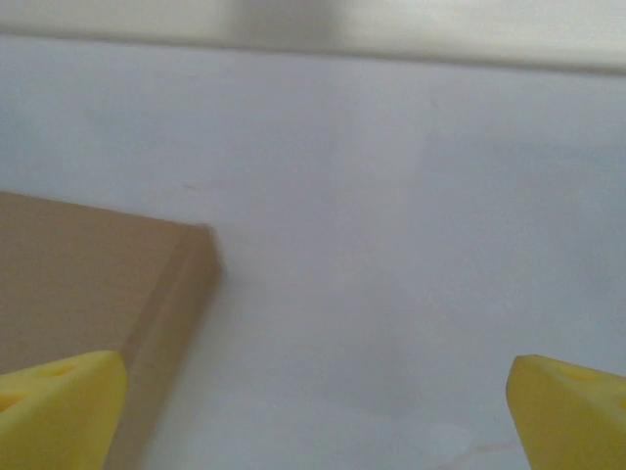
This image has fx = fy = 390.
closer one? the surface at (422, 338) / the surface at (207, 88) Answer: The surface at (422, 338)
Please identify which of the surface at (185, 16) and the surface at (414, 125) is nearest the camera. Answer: The surface at (414, 125)
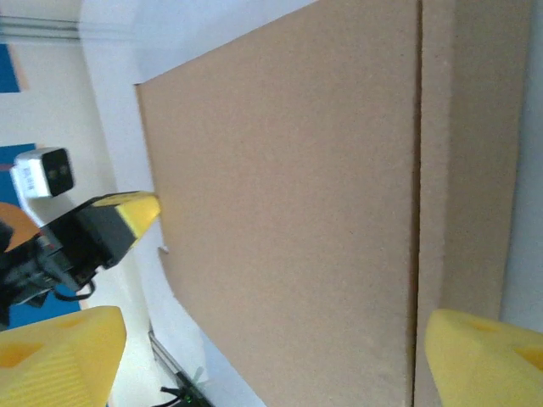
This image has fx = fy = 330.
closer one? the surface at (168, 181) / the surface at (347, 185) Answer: The surface at (347, 185)
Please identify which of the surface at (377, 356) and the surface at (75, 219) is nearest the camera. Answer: The surface at (377, 356)
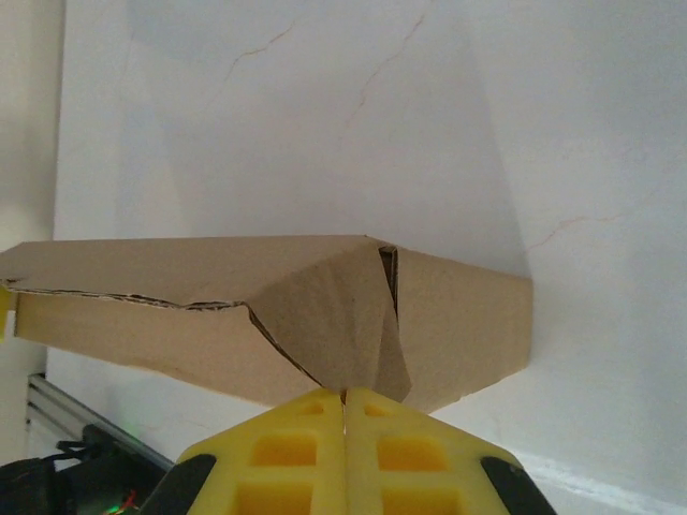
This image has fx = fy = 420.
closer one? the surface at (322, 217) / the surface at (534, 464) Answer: The surface at (534, 464)
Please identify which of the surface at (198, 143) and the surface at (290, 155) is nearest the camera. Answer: The surface at (290, 155)
